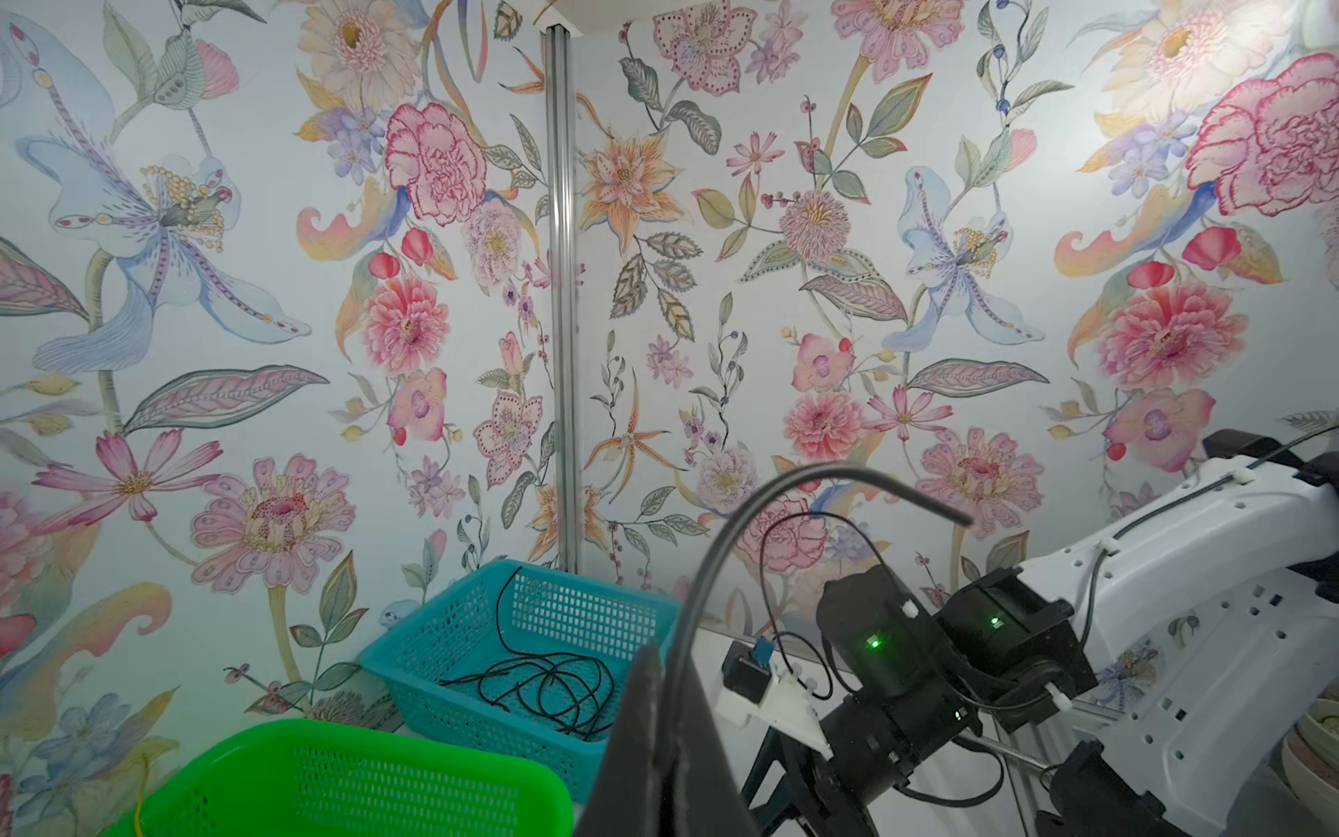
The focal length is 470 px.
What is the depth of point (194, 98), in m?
0.411
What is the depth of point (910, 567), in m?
0.729
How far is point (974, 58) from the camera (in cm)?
60.1
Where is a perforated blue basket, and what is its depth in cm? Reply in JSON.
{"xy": [560, 612], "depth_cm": 74.6}
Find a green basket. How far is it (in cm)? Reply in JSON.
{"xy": [295, 777], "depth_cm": 47.0}
